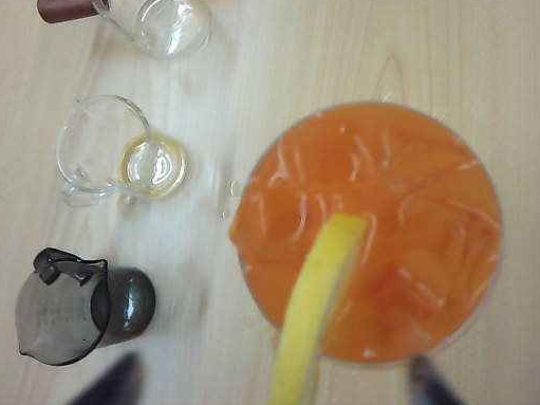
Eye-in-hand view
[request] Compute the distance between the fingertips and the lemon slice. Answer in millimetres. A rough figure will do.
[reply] 25 mm, roughly.
